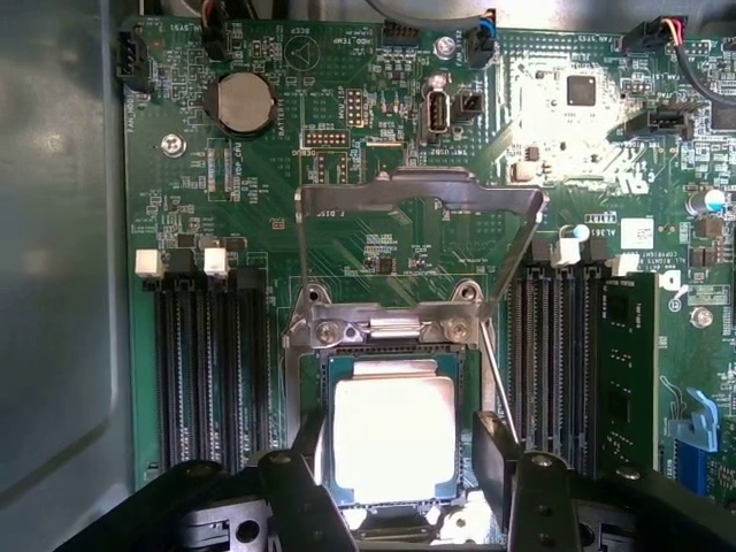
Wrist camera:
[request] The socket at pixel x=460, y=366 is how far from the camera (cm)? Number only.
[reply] 16.1
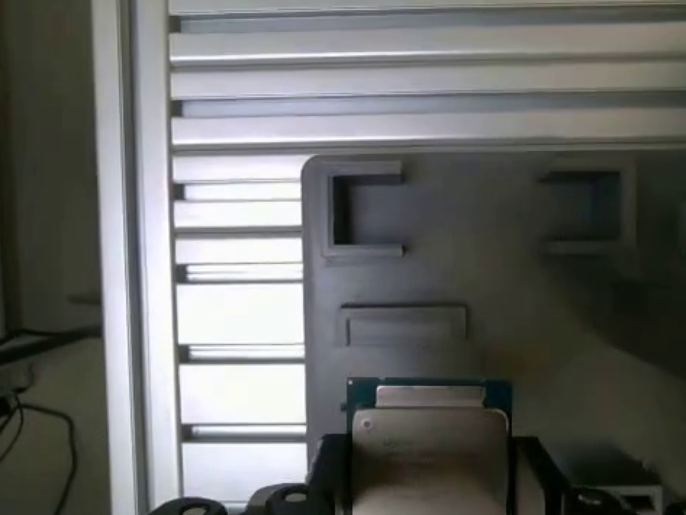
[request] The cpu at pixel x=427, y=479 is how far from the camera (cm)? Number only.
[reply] 13.8
